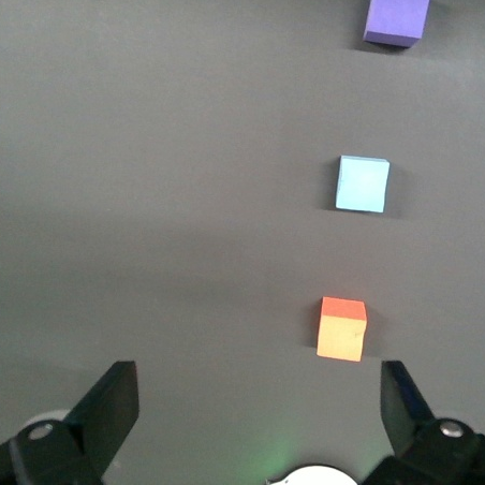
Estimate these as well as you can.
### The orange block at (343, 316) narrower than 0.03 meters?
no

### In the image, to move the small sky-blue foam-like cube at (363, 178) to the orange block at (343, 316), is the direction down or up?
down

### Is the small sky-blue foam-like cube at (363, 178) too wide to be grasped by fingers that can open only to 0.03 meters?
yes

